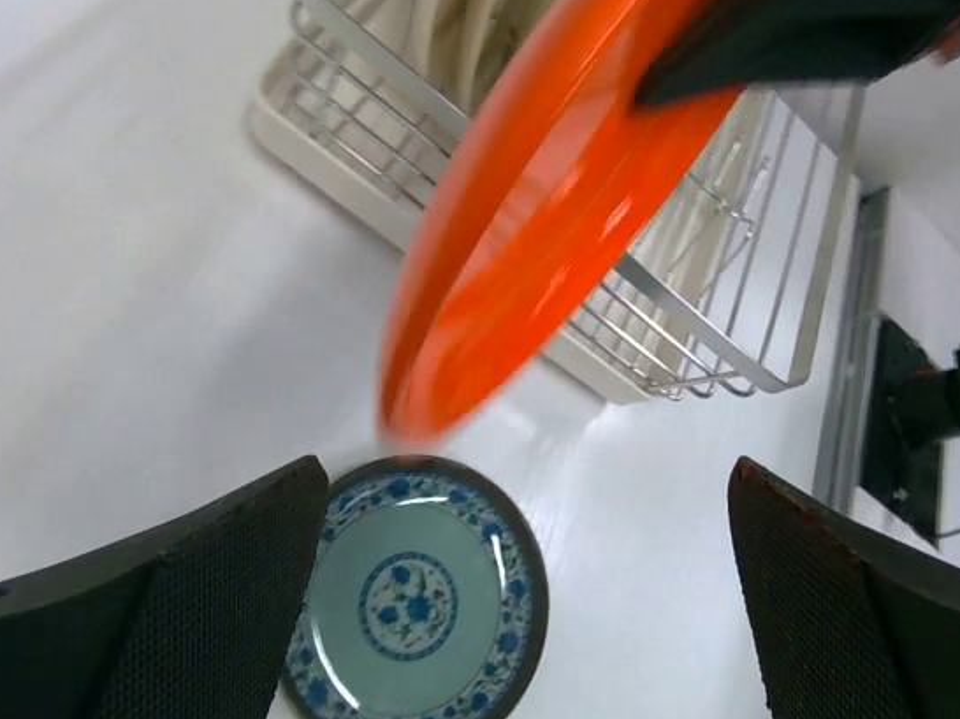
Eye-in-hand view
From the hand's current position, the blue-grey plate seen at (410, 605) is to the left.
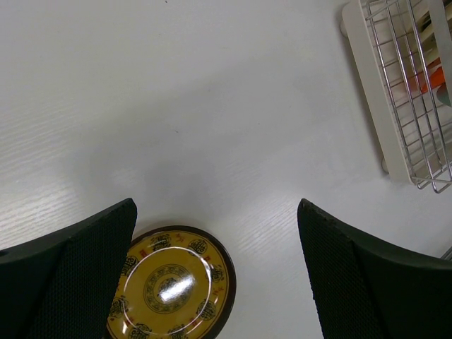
From the hand's current position, the yellow plate seen at (173, 286) is to the left.
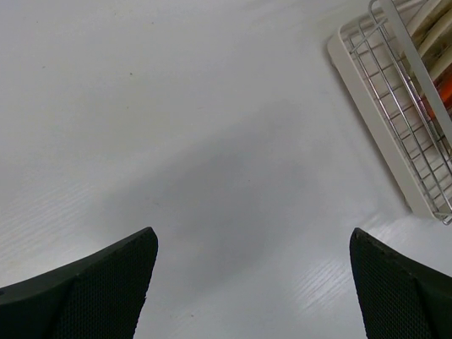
From the hand's current position, the rack seen at (407, 150) is to the right.
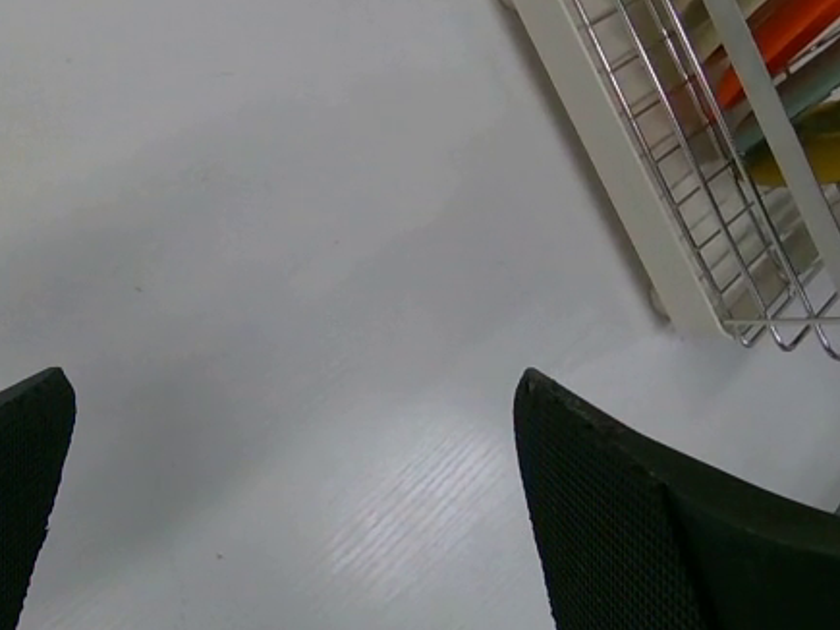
From the hand's current position, the rack seen at (609, 78) is to the right.
